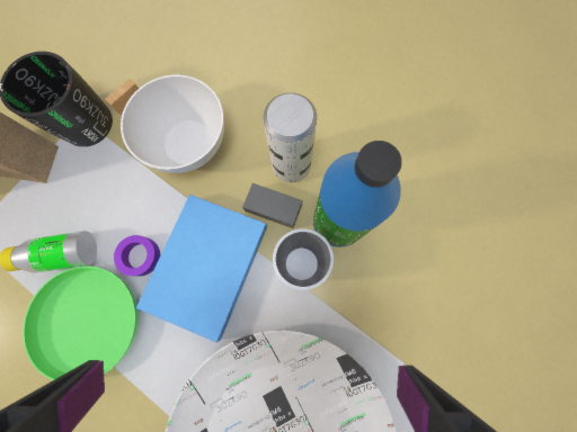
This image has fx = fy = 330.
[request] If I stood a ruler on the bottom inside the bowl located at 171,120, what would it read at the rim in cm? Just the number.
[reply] 6.1
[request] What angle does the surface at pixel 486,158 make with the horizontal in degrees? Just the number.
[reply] 0
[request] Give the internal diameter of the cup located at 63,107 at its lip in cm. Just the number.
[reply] 7.5
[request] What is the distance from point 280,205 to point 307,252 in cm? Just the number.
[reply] 6.9
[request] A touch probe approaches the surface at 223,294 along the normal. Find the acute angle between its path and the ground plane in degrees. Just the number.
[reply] 90
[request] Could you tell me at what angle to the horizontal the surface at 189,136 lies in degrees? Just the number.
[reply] 0
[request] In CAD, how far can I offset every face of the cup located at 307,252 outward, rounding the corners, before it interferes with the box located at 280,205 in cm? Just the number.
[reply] 2.2
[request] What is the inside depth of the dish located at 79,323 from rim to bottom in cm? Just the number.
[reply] 1.6
